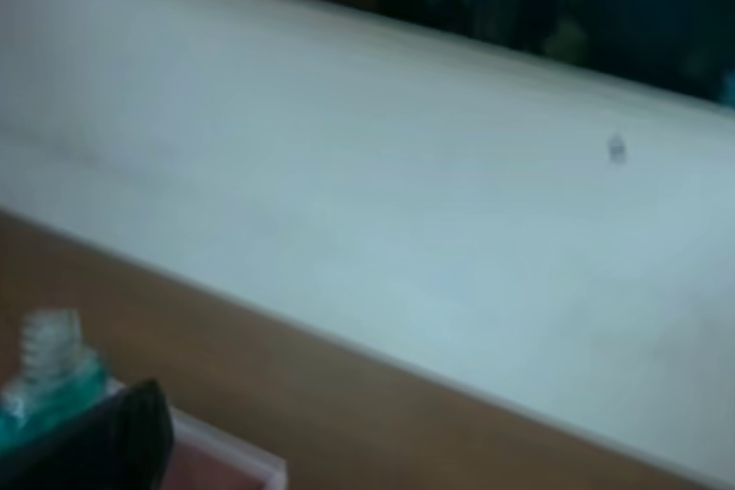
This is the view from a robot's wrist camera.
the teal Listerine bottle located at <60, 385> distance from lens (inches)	14.1
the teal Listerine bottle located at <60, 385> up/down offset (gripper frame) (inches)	down by 7.3
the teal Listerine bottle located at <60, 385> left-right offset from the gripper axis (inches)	left by 9.8
